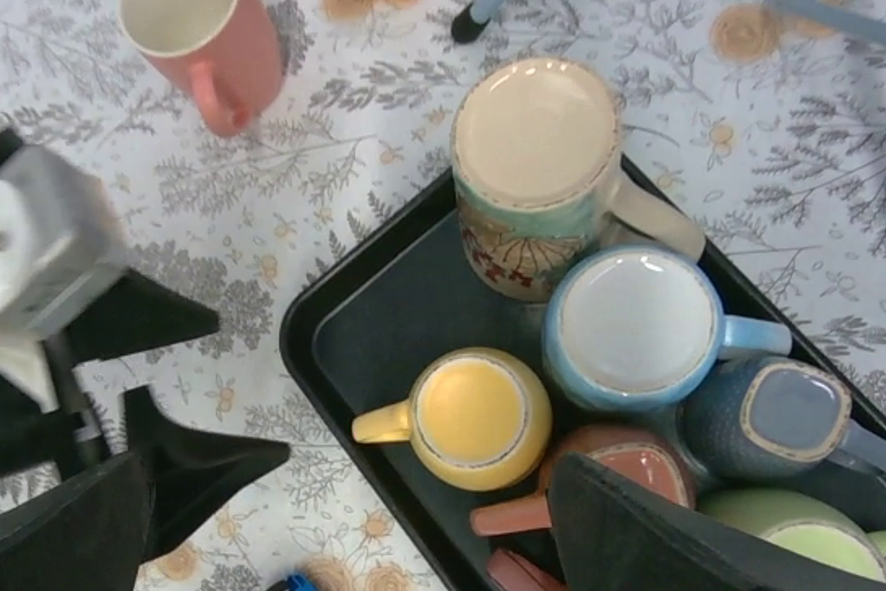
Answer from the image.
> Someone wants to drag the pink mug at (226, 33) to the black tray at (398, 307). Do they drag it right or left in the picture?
right
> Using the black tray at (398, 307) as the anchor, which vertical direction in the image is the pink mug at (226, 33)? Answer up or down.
up
